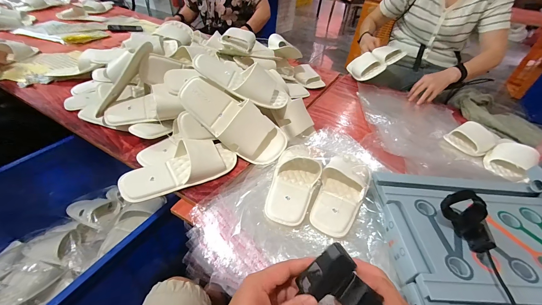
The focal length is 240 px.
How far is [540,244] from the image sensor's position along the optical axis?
0.421 m

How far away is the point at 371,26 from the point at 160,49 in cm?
101.6

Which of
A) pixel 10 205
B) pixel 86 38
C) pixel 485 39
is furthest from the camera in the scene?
pixel 86 38

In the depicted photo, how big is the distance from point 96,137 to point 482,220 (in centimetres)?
84.3

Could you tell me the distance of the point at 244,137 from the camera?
55.5 centimetres

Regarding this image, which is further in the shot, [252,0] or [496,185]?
[252,0]

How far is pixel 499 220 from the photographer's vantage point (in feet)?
1.493

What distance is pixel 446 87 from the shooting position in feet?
3.222

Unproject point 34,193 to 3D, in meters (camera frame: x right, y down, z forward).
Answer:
(-0.795, 0.137, 0.797)

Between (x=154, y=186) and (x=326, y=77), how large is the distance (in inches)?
33.59

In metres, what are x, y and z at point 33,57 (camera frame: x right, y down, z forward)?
(-0.918, -0.365, 0.915)

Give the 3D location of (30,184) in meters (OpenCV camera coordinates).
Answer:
(-0.789, 0.106, 0.778)

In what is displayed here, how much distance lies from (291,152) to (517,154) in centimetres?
66.9

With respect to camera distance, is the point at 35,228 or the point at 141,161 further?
the point at 35,228

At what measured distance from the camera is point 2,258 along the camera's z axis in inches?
25.57

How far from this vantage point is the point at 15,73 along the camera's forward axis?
82.3 cm

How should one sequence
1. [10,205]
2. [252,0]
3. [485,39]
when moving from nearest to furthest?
[10,205] < [485,39] < [252,0]

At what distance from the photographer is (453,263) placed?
14.85 inches

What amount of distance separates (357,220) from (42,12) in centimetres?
204.4

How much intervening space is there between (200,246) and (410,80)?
1.264 meters

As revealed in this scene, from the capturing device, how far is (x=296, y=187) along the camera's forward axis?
49.7cm

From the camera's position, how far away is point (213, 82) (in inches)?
22.79
